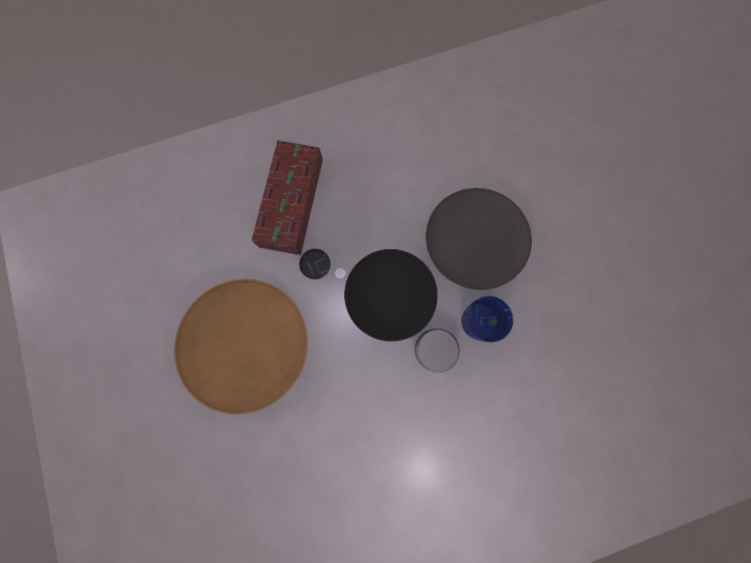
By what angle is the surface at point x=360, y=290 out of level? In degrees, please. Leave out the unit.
40
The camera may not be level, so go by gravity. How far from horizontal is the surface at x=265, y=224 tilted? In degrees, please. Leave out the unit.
0
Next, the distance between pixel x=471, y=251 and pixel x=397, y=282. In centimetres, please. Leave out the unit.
17
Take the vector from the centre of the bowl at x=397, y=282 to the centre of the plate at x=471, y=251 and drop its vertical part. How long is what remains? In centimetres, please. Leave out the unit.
22
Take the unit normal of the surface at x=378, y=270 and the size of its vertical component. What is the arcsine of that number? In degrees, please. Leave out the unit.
51
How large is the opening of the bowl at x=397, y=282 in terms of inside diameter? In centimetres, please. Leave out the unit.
18
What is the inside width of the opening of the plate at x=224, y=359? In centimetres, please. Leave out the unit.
26
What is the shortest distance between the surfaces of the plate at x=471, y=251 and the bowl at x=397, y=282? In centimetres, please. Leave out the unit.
4
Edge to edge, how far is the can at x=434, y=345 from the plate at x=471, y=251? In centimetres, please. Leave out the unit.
10
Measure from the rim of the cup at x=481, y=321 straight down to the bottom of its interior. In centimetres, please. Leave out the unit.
7
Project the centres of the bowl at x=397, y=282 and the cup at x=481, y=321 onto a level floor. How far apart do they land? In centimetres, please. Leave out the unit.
19
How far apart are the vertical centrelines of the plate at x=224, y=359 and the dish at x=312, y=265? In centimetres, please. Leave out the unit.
22
